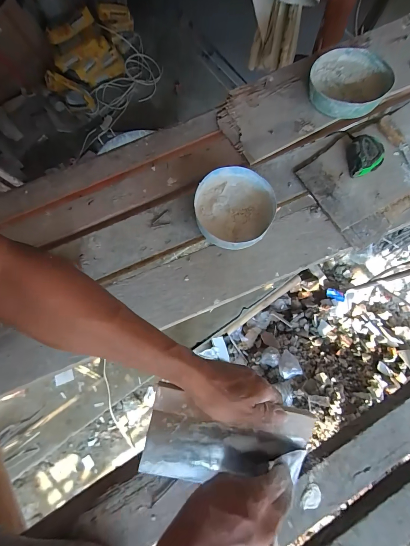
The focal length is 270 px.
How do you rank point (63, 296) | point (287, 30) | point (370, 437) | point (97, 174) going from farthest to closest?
point (287, 30) > point (97, 174) > point (370, 437) > point (63, 296)

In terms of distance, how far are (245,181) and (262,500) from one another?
1.720 feet

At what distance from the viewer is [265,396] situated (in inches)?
12.26

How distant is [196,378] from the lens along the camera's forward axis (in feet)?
0.92

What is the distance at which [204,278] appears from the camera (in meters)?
0.54

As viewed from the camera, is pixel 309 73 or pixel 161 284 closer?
pixel 161 284

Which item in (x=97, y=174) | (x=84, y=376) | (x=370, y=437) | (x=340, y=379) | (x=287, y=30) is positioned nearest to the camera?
(x=370, y=437)

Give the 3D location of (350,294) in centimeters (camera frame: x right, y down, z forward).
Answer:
(128.3, 18.6, 238.5)

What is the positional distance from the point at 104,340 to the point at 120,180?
1.446 ft

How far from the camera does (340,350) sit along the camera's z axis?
222.4 centimetres

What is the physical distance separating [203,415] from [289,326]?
2266 mm

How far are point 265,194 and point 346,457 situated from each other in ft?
1.67

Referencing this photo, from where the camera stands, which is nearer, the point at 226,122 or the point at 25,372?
the point at 25,372

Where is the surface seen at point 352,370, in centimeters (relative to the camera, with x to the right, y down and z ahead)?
(114.1, 75.3, 208.8)

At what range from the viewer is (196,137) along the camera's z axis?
0.65m

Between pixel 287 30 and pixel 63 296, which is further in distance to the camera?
pixel 287 30

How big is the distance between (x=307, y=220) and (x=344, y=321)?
2.10 meters

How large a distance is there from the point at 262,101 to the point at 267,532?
0.76 meters

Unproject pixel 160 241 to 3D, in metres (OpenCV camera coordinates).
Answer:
(-0.094, -0.066, 0.573)

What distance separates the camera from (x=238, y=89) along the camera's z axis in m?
0.66

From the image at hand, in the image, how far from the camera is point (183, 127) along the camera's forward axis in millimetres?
643

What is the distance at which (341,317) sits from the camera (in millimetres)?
2372

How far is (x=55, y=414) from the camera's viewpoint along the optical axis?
219.2cm
